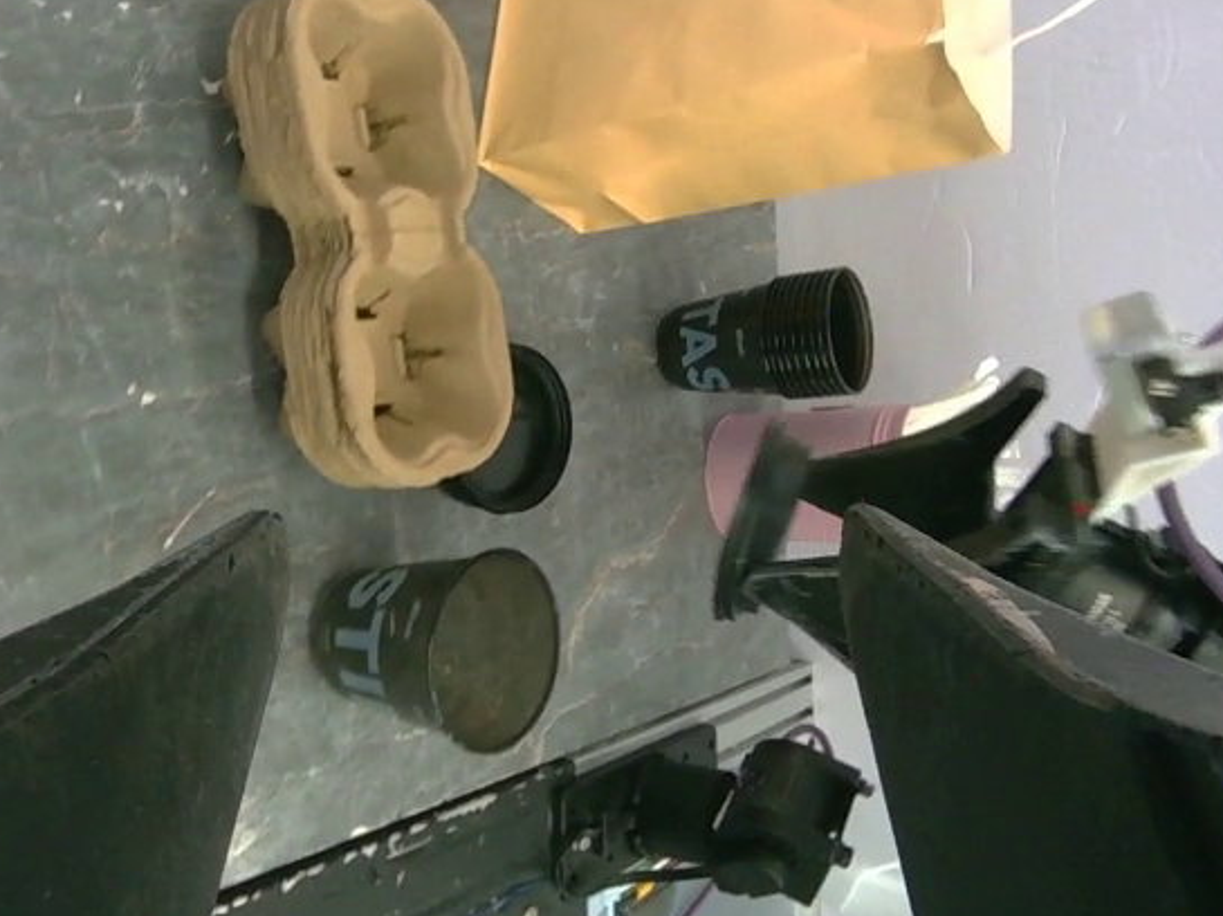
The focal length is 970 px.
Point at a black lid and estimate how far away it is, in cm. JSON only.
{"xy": [506, 488], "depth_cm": 54.7}
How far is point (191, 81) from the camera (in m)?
0.421
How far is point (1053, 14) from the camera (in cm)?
82.1
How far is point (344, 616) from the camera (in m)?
0.440
